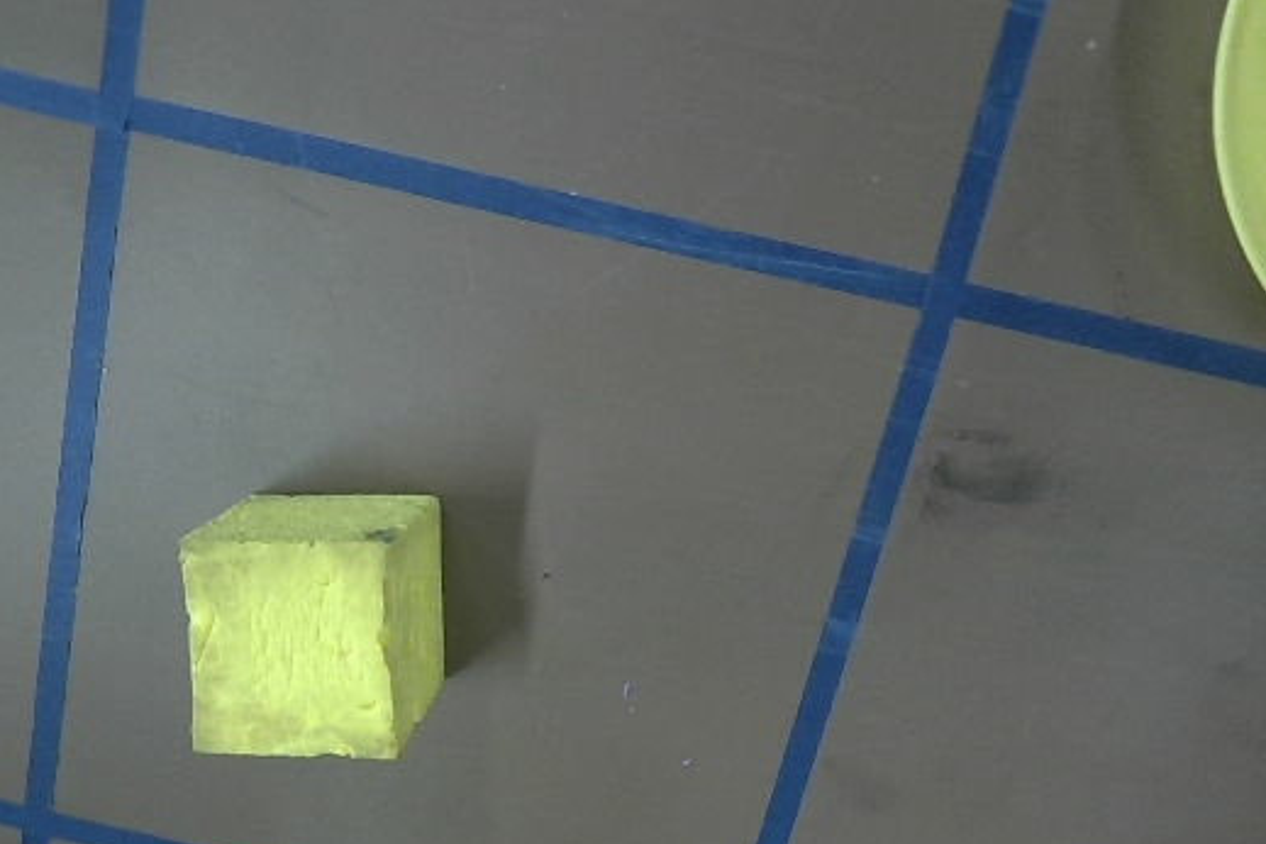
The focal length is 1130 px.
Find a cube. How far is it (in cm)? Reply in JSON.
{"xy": [311, 591], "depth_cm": 27.9}
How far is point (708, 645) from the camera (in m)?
0.334
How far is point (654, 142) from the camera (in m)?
0.294
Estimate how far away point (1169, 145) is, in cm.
28.4
